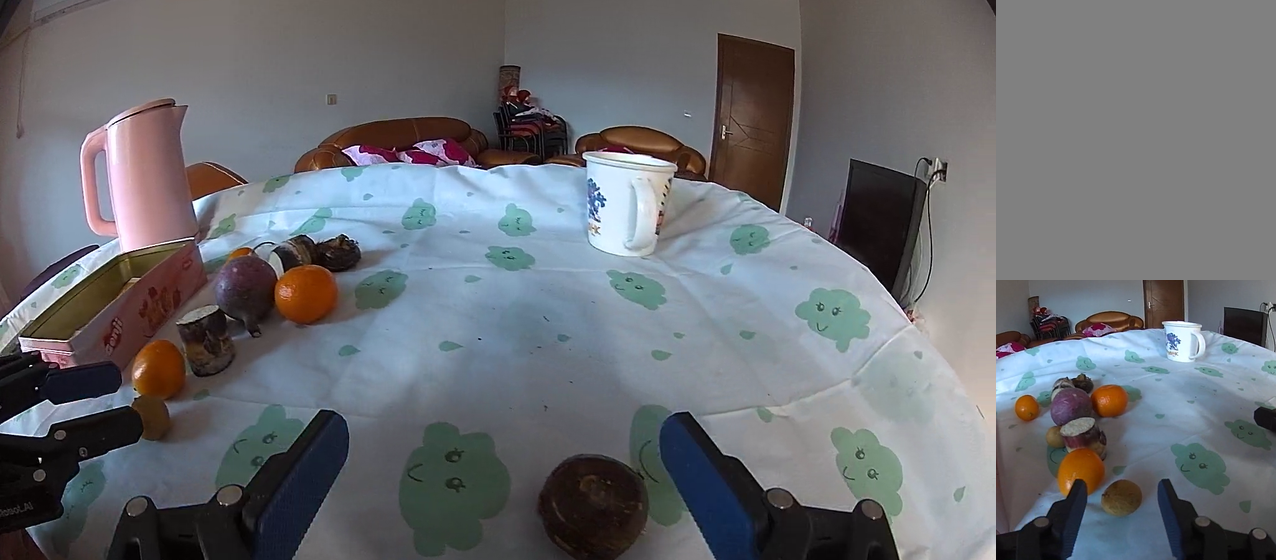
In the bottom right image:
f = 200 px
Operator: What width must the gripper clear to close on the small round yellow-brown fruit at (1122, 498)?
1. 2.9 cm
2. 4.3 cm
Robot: 1
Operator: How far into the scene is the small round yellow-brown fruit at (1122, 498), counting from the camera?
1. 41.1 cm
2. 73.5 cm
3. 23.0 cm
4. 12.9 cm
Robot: 4
